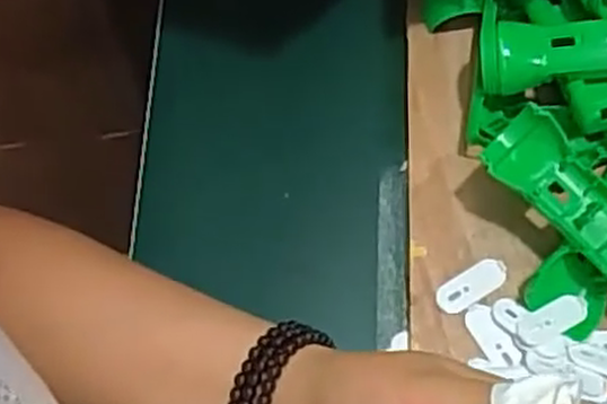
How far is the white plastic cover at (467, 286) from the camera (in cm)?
53.8
